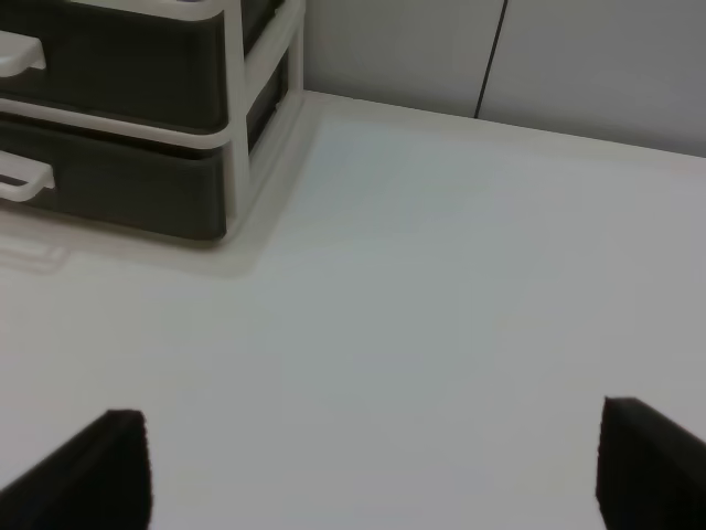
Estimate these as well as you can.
In this image, the depth of pixel (517, 485) is roughly 389 mm.
The depth gap between pixel (405, 255) and the farther pixel (445, 139) is 107 mm.
The distance from the camera to pixel (597, 155) exceeds that to pixel (681, 353) by 154 mm.
